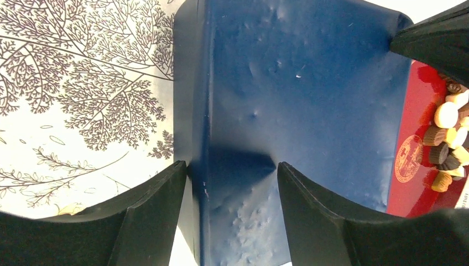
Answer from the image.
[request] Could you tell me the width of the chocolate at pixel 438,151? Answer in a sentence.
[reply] The chocolate at pixel 438,151 measures 25 mm across.
